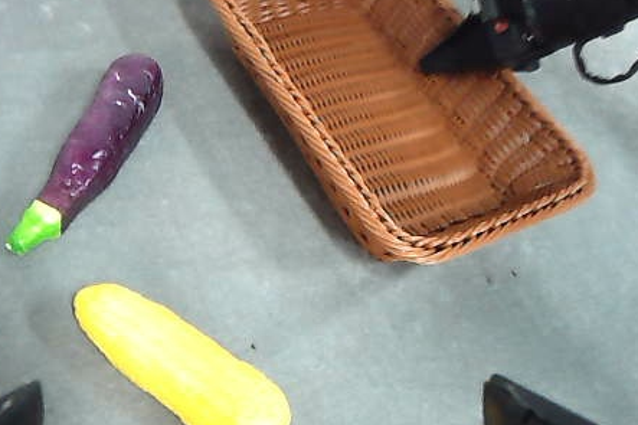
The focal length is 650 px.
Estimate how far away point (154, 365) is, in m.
0.329
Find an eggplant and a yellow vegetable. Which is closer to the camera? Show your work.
Eggplant: at (95, 146), depth ≈ 39.3 cm
Yellow vegetable: at (183, 369), depth ≈ 32.8 cm
Comparison: 32.8 < 39.3
Answer: yellow vegetable
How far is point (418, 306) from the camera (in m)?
0.444
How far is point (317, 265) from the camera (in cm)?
43.8
